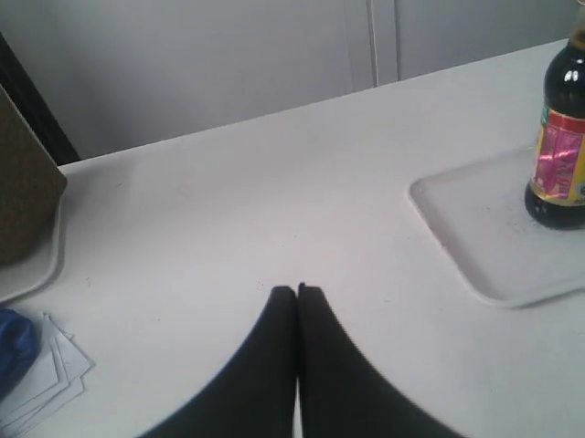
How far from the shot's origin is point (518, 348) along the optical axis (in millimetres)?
370

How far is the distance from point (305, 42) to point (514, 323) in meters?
0.895

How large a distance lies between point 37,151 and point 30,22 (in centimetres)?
54.4

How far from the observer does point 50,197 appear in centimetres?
62.1

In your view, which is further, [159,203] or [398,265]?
[159,203]

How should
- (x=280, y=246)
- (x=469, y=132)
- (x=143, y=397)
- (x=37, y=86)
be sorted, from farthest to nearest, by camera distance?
(x=37, y=86) > (x=469, y=132) > (x=280, y=246) > (x=143, y=397)

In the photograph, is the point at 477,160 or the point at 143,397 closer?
the point at 143,397

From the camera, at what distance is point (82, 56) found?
104.9cm

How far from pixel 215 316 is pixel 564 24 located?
1225mm

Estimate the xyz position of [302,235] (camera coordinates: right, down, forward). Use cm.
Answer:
(1.3, 4.3, 51.9)

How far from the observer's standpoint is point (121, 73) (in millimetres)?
1089

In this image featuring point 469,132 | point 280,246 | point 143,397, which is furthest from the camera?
point 469,132

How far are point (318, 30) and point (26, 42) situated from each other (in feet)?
2.183

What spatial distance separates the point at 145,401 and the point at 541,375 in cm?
32.8

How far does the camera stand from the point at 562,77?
35.7cm

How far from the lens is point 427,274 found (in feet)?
1.455

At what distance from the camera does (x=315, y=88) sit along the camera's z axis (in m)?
1.202

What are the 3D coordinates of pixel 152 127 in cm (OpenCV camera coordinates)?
(-36.7, -19.0, 119.5)

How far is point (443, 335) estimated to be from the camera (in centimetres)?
39.1

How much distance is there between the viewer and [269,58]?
3.703 ft

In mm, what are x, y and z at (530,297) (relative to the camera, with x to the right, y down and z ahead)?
(210, 86, 398)

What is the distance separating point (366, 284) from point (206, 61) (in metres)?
0.829

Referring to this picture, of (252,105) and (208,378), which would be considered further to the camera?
(252,105)
